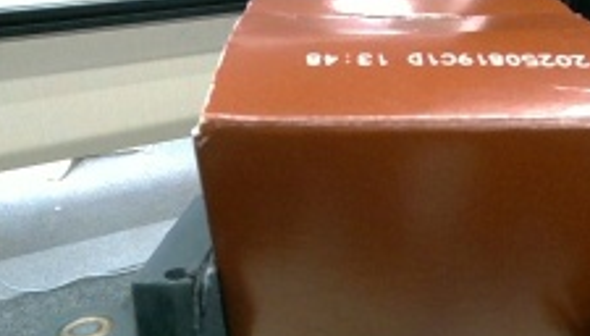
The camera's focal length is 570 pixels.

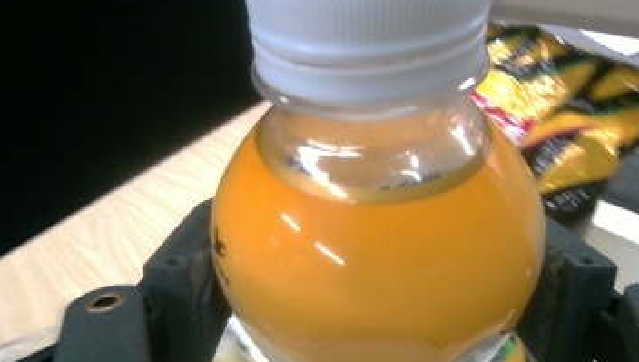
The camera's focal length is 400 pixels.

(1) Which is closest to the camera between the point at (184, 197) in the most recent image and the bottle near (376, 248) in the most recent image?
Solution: bottle near (376, 248) in the most recent image
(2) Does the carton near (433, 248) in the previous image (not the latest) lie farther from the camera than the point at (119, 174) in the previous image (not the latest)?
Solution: Nope
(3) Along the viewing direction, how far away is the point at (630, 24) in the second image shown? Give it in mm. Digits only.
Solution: 1209
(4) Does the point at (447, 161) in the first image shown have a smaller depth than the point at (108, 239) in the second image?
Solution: Yep
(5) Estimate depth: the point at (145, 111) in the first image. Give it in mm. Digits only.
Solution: 1597
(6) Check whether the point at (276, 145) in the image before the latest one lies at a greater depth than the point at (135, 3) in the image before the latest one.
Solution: Nope
